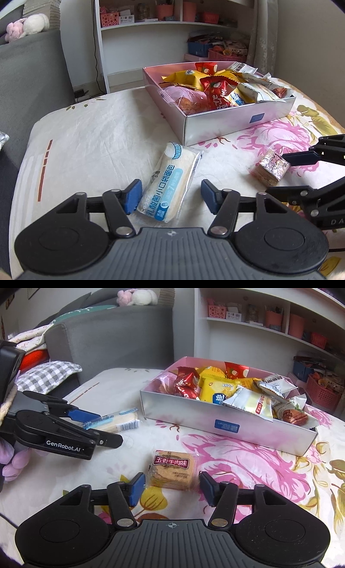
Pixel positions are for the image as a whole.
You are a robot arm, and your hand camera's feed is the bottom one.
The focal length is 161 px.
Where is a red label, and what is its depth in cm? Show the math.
Position in the image: (171, 462)
Endpoints: (154, 460), (188, 464)
Apparent span = sqrt((188 - 154)^2 + (464 - 460)^2) = 34 px
Real span: about 3.1 cm
Distance = focal length * real span / apparent span = 161 * 3.1 / 34 = 14.7 cm
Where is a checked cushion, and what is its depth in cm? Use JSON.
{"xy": [47, 374], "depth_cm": 31.3}
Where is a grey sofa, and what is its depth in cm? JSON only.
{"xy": [112, 337], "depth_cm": 50.2}
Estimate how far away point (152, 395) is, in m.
0.210
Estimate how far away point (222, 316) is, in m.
0.703
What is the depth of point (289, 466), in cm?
16.3
